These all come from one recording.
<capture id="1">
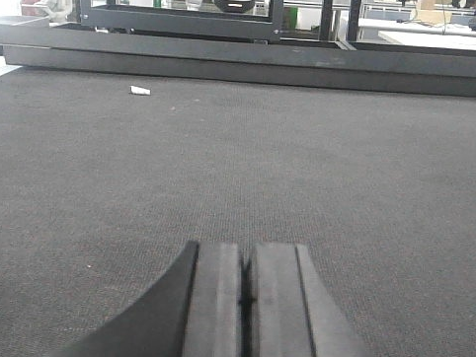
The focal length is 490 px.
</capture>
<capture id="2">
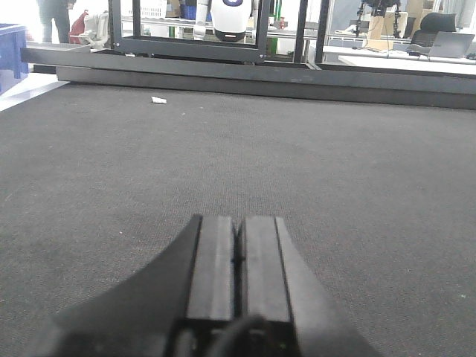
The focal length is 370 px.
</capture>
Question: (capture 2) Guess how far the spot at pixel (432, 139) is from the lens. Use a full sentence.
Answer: Along the camera's viewing axis, the spot at pixel (432, 139) is 718 mm out.

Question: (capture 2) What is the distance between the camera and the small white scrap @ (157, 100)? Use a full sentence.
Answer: Looking through the camera, the small white scrap @ (157, 100) is about 831 mm away.

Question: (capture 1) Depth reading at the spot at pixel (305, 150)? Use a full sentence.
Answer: The z-distance from the camera to the spot at pixel (305, 150) is 623 mm.

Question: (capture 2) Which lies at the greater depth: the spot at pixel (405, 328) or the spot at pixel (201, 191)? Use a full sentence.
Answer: Depth comparison of the spot at pixel (405, 328) and the spot at pixel (201, 191): the farther is the spot at pixel (201, 191).

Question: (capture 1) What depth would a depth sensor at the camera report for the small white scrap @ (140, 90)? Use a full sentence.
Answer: The small white scrap @ (140, 90) appears at a camera distance of 827 mm.

